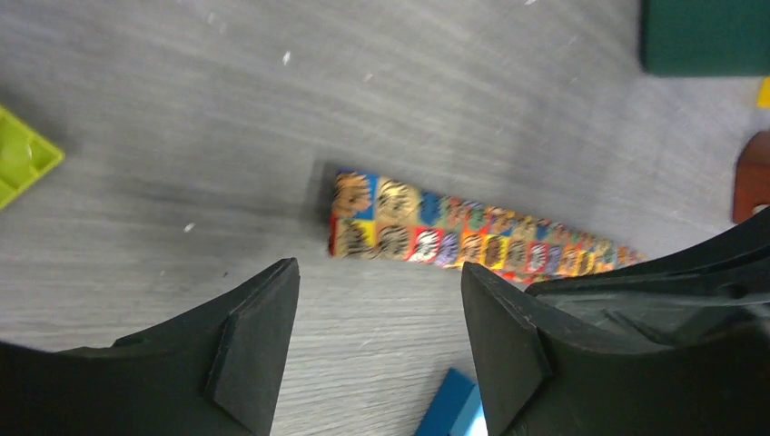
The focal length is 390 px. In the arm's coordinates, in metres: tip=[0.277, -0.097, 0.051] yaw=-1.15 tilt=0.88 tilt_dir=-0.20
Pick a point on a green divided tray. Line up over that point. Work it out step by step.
Green divided tray: pixel (30, 154)
Where the gripper would land: (360, 259)
Offset right in the image ≈ -0.097 m
Offset up in the image ≈ 0.043 m
Image right, in the arm's axes = (cos(yaw), sin(yaw)) = (cos(-1.15), sin(-1.15)) = (0.408, -0.913)
Image up, in the arm's axes = (-sin(yaw), cos(yaw)) = (0.913, 0.408)
Move = offset right × image right + offset up × image up = -0.097 × (0.408, -0.913) + 0.043 × (0.913, 0.408) = (0.000, 0.106) m
New position = tip + move = (0.277, -0.097) + (0.000, 0.106) = (0.277, 0.009) m
Distance to move = √(0.000² + 0.106²) = 0.106 m
Lined up before moving (within 0.02 m)? 0.106 ≥ 0.02, so no
